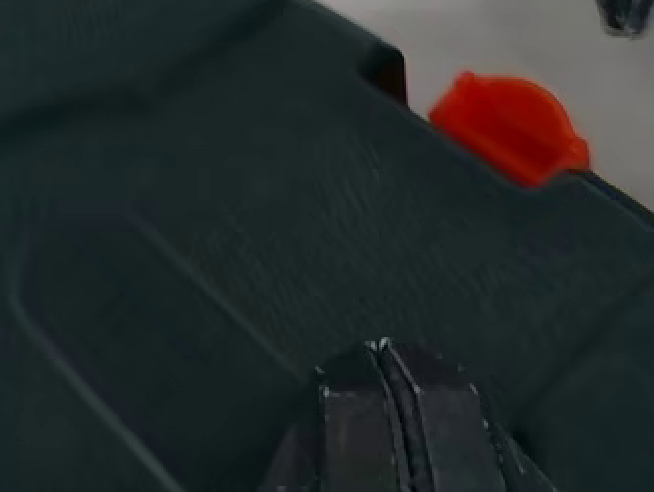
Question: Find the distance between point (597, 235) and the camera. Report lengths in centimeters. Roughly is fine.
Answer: ~12 centimeters.

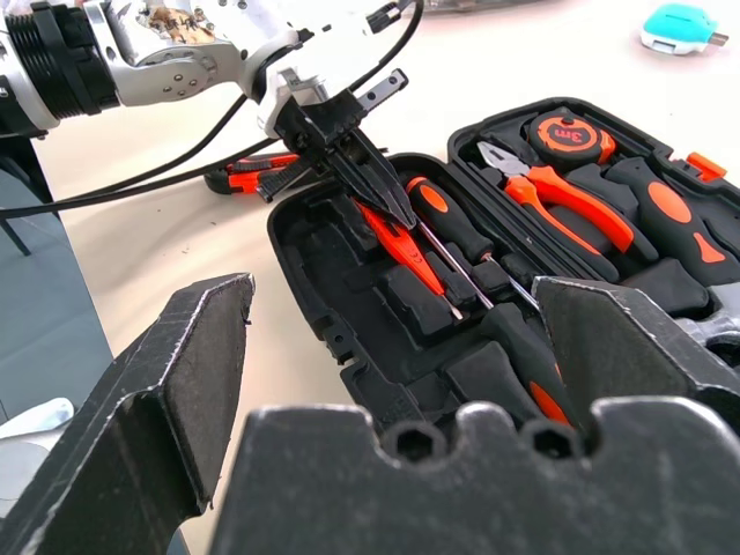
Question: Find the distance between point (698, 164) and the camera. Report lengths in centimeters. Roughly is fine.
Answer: ~33 centimeters.

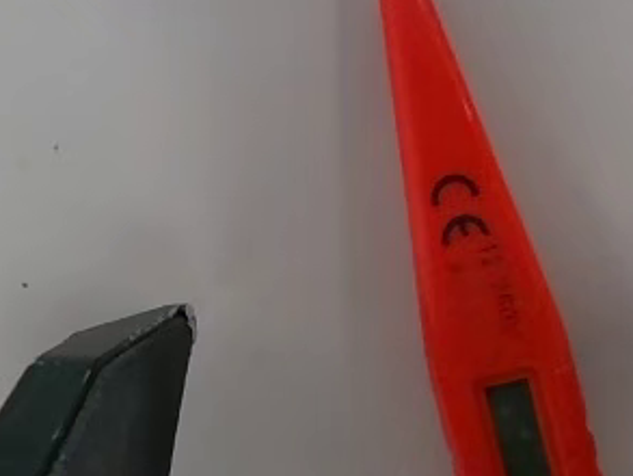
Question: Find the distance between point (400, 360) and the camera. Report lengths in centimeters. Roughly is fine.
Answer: ~11 centimeters.

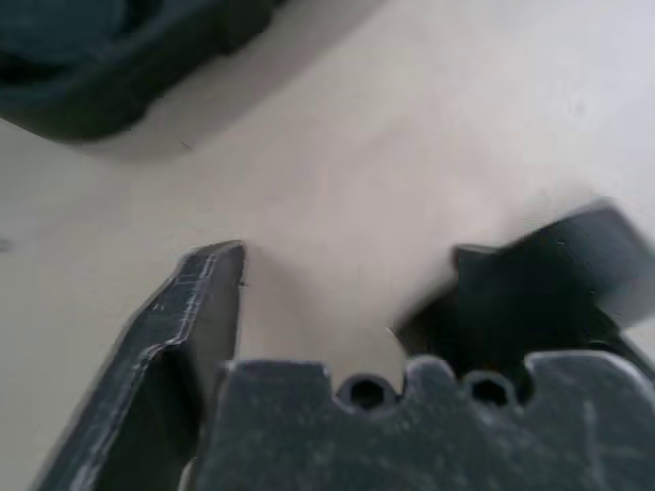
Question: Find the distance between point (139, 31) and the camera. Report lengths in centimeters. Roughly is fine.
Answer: ~9 centimeters.

